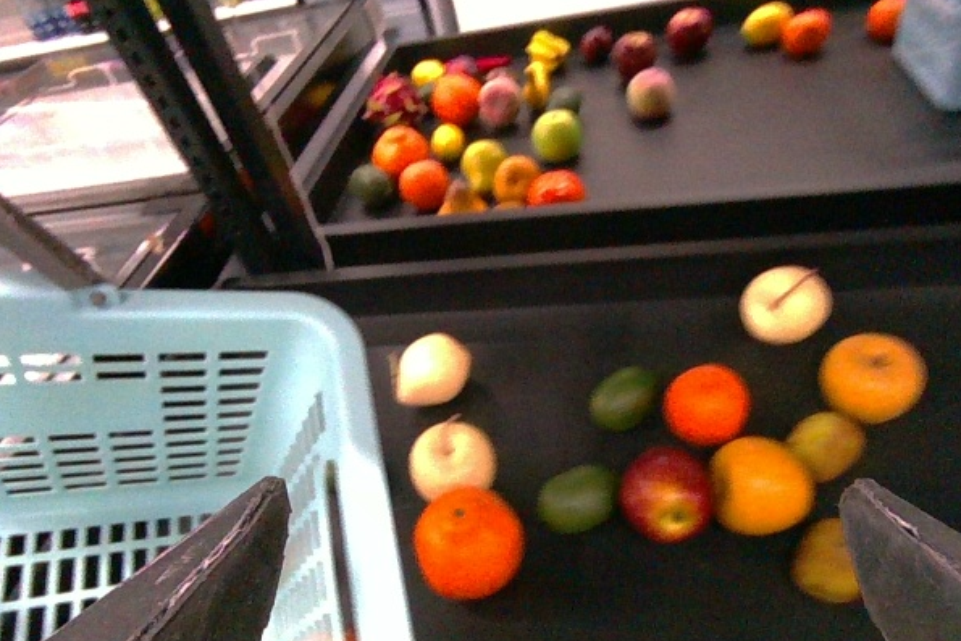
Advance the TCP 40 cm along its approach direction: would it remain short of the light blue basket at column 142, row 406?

no

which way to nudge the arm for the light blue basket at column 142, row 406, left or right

left

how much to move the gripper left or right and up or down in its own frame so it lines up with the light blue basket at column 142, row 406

20.7 cm to the left, 12.7 cm down

